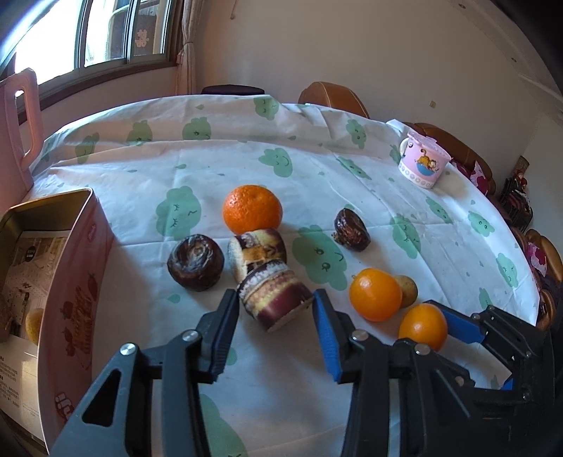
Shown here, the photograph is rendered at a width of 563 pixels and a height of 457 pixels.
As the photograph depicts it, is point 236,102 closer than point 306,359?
No

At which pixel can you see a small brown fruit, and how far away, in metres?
[408,291], 0.136 metres

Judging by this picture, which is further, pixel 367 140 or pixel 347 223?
pixel 367 140

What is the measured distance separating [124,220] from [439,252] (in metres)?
0.343

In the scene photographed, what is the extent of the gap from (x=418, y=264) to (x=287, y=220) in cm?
14.2

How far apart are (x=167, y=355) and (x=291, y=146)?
1.045 ft

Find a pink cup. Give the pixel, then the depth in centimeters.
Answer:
[423, 163], 30.9 centimeters

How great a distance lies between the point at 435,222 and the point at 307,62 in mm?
2332

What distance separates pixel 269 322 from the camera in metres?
0.099

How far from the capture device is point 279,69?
1.752 m

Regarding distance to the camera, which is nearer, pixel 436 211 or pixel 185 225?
pixel 185 225

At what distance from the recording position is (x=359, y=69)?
1644 millimetres

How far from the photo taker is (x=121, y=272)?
0.129 metres

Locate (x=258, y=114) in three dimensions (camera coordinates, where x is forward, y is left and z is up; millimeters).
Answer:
(306, 27, 206)

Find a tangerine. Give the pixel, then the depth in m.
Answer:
(252, 210), 0.153 m

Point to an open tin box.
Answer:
(45,275)

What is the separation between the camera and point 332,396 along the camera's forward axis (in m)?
0.099

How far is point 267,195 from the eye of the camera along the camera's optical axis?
162 millimetres

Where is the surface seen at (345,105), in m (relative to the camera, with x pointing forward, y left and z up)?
(1.071, -0.426, 0.818)

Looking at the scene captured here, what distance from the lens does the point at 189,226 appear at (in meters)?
0.170

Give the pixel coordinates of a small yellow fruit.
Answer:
[35,321]

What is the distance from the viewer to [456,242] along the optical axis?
235 mm
